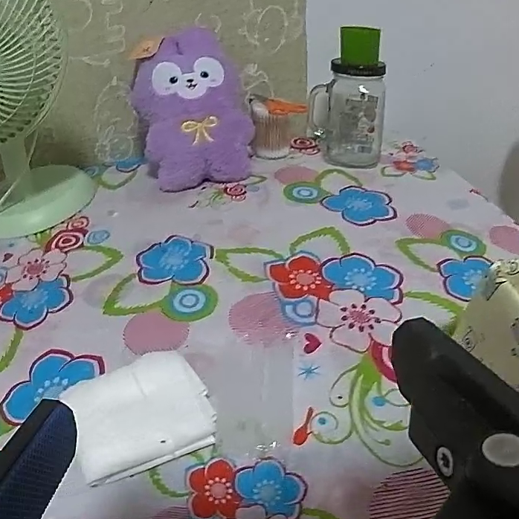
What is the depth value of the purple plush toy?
0.529m
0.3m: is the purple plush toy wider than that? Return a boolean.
false
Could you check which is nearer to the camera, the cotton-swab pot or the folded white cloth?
the folded white cloth
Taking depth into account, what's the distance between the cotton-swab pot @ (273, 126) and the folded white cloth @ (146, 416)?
0.455m
